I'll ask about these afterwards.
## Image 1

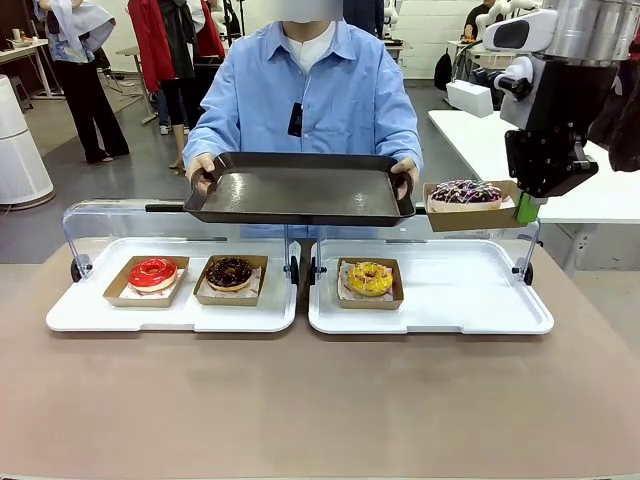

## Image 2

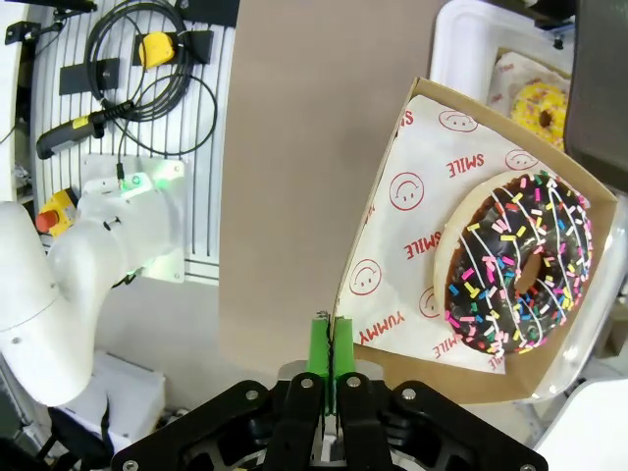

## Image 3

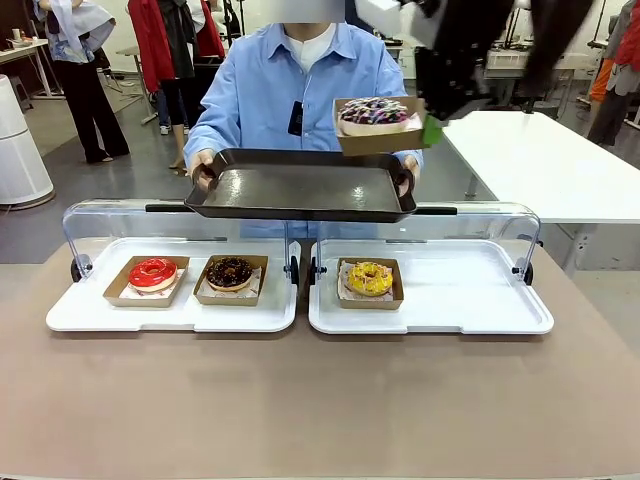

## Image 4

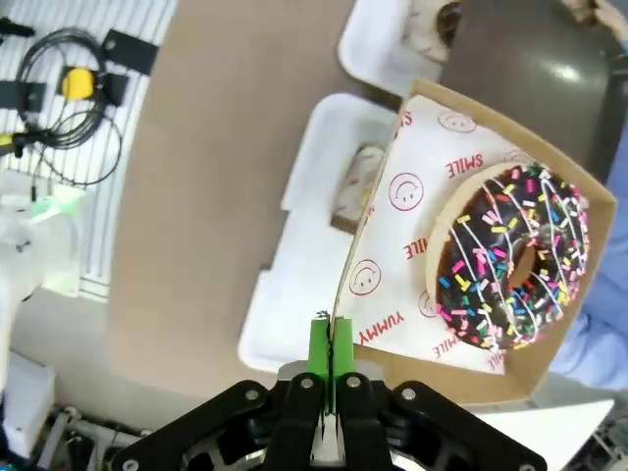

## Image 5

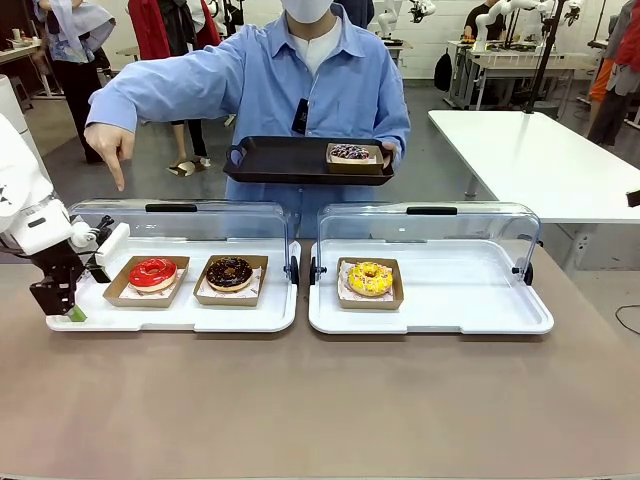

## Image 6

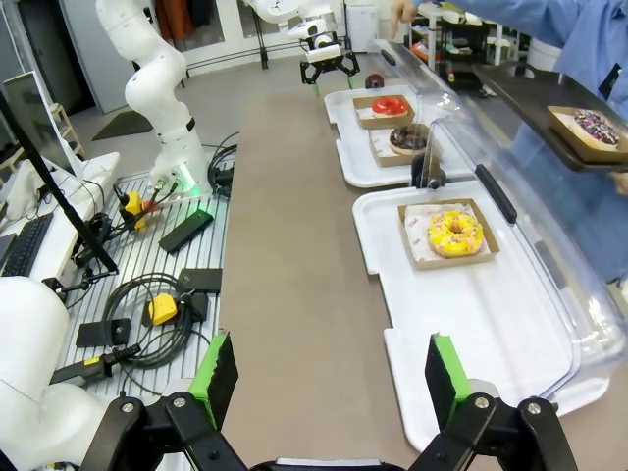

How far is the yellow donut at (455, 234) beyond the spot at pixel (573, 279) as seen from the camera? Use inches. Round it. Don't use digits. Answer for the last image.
Ten inches.

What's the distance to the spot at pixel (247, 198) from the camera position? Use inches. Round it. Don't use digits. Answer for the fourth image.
Twenty inches.

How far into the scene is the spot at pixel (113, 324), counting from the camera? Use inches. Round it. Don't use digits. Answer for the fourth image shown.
Twenty-one inches.

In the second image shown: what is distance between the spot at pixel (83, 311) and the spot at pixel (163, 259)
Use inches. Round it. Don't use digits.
Eleven inches.

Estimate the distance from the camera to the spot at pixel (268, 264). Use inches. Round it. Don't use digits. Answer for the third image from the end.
Twenty-two inches.

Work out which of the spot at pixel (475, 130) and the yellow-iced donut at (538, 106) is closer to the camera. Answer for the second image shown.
The spot at pixel (475, 130).

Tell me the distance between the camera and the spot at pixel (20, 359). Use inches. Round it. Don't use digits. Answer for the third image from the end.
Fifty-six inches.

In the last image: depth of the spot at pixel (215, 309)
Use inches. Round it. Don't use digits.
Twenty-eight inches.

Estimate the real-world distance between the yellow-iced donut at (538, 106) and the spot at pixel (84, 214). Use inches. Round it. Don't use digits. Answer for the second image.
Twenty-six inches.

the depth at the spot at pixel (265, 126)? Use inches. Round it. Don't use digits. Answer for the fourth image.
Nineteen inches.

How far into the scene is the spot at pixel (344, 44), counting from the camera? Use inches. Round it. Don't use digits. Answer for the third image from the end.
Seventeen inches.

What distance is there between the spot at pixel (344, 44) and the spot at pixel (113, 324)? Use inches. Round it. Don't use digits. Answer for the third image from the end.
Twenty-three inches.

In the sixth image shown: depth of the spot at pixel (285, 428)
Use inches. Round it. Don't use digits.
Sixteen inches.

